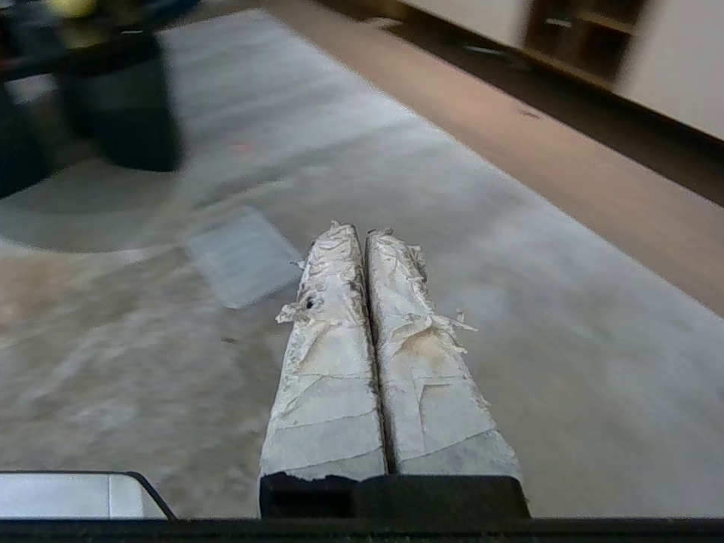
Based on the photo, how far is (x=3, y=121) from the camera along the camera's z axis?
1089 millimetres

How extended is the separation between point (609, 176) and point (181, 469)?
1.197 metres

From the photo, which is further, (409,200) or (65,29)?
(409,200)

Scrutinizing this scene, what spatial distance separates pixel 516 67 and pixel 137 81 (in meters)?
1.277

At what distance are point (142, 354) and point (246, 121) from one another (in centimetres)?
87.5

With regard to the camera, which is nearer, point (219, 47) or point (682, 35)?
point (682, 35)

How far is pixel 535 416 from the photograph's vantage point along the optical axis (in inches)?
31.57

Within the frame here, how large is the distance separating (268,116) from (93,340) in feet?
2.930

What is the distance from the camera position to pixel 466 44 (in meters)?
1.894

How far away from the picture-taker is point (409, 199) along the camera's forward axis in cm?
120.0

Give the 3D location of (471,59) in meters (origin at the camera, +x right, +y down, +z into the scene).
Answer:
(0.392, -0.771, 1.794)

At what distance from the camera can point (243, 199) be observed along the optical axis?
119.6 cm

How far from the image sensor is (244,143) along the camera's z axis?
138.3 cm

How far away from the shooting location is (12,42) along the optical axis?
0.808 metres

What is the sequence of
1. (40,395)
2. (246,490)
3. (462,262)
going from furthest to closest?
(462,262)
(40,395)
(246,490)

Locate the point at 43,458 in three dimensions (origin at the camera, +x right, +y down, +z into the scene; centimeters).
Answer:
(-51.1, 30.1, 72.4)

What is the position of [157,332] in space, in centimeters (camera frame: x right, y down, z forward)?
(-39.8, 11.9, 90.1)

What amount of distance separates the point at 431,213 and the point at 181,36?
1.523 m

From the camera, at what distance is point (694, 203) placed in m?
1.204

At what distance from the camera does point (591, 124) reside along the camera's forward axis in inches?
57.42

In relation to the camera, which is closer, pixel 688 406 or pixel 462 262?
pixel 688 406

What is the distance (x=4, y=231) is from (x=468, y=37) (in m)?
1.741

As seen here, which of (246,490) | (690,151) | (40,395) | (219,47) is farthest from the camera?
(219,47)
